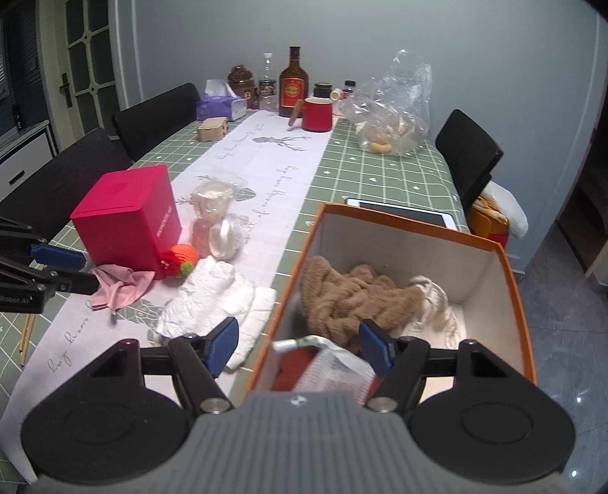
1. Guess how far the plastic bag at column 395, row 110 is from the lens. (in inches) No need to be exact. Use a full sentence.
The camera sees the plastic bag at column 395, row 110 at a depth of 24 inches.
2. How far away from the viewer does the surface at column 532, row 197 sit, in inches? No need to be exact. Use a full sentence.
The z-distance from the camera to the surface at column 532, row 197 is 39 inches.
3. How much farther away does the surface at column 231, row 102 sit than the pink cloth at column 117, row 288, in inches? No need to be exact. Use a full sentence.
From the viewpoint, the surface at column 231, row 102 is farther than the pink cloth at column 117, row 288 by approximately 19 inches.
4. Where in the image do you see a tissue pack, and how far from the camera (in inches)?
column 220, row 105, 32 inches
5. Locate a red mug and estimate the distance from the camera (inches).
column 317, row 114, 29 inches
